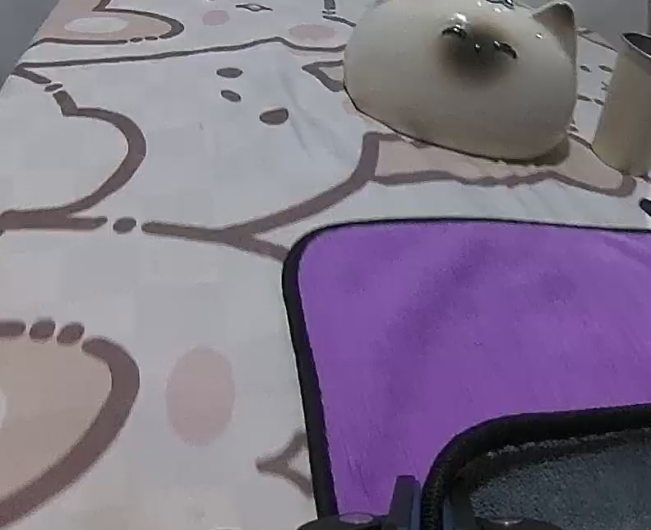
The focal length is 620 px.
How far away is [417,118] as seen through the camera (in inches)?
16.55

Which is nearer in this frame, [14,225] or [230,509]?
[230,509]

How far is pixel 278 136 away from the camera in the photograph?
40.6 centimetres

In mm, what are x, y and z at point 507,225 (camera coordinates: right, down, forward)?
(107, -25, 354)

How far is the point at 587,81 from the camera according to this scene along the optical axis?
61.1 cm

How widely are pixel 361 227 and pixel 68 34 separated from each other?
1.261ft

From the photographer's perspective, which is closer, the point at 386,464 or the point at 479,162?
the point at 386,464

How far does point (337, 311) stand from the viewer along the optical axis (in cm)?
28.2

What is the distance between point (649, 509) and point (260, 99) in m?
0.379

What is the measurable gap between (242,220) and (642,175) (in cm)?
33.5

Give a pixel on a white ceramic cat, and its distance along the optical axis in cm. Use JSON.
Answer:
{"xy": [463, 78], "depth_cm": 39.4}

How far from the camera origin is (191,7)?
1.957 ft

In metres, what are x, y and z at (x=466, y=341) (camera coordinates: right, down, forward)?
(0.065, 0.035, 0.277)

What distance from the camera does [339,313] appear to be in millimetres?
281

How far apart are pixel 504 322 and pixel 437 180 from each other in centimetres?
13.0

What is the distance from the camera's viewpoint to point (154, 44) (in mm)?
511

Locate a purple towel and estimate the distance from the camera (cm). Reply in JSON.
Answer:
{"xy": [516, 309], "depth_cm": 29.9}

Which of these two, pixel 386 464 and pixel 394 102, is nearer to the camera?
pixel 386 464

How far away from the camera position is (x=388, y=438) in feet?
0.761
